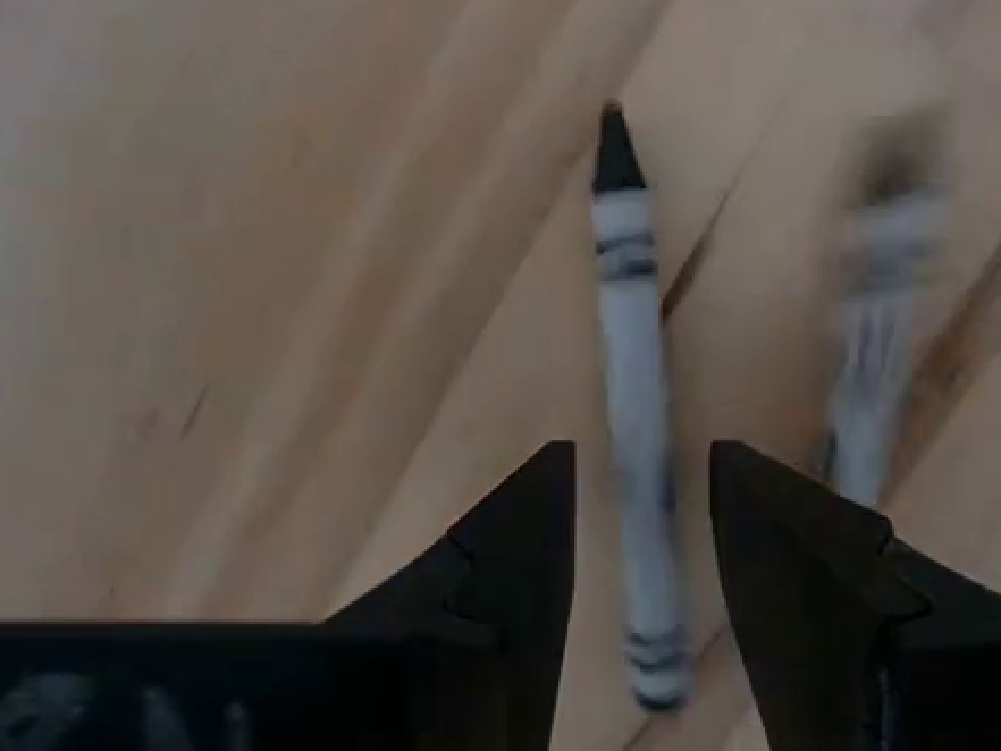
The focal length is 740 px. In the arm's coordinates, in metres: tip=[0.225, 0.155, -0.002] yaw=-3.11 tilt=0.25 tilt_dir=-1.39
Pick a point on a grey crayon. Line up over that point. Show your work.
Grey crayon: pixel (634, 389)
Spot straight below the gripper: (657, 471)
Offset right in the image ≈ -0.004 m
Offset up in the image ≈ 0.013 m
Image right, in the arm's axes = (cos(yaw), sin(yaw)) = (cos(-3.11), sin(-3.11)) = (-1.000, -0.032)
Image up, in the arm's axes = (-sin(yaw), cos(yaw)) = (0.032, -1.000)
Move = offset right · image right + offset up · image up = -0.004 · (-1.000, -0.032) + 0.013 · (0.032, -1.000) = (0.004, -0.013) m
New position = tip + move = (0.225, 0.155) + (0.004, -0.013) = (0.229, 0.142) m
Length of the move = √(0.004² + (-0.013)²) = 0.014 m
Lined up to begin with (within 0.02 m)? 0.014 < 0.02, so yes
